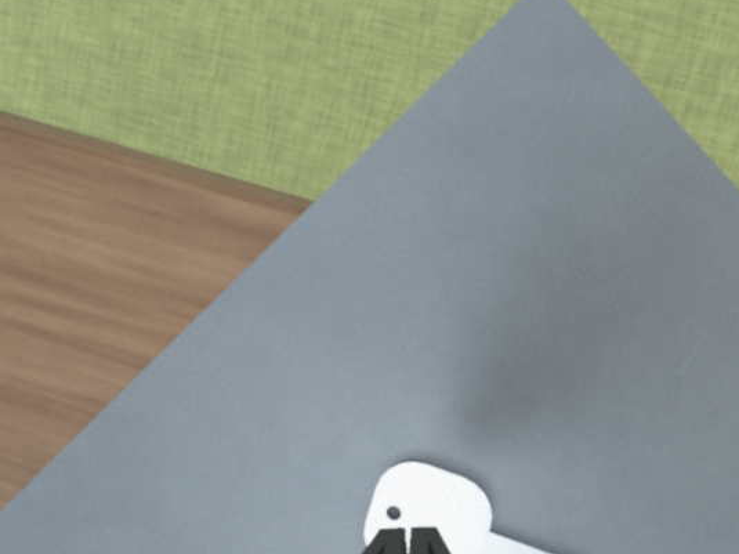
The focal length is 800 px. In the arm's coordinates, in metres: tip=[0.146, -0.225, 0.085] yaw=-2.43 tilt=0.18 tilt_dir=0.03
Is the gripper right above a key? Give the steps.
Key: pixel (462, 520)
Going straight down, the gripper lands at: (433, 490)
Gap right in the image ≈ 0.006 m
Gap up in the image ≈ -0.007 m
Image right, in the arm's axes = (cos(yaw), sin(yaw)) = (cos(-2.43), sin(-2.43)) = (-0.757, -0.653)
Image up, in the arm's axes = (-sin(yaw), cos(yaw)) = (0.653, -0.757)
Move = gap right × image right + gap up × image up = 0.006 × (-0.757, -0.653) + (-0.007) × (0.653, -0.757) = (-0.009, 0.001) m
Goal = tip + move = (0.146, -0.225) + (-0.009, 0.001) = (0.137, -0.224) m
Distance to move = √((-0.009)² + 0.001²) = 0.009 m
Lined up (within 0.02 m)? 0.009 < 0.02, so yes
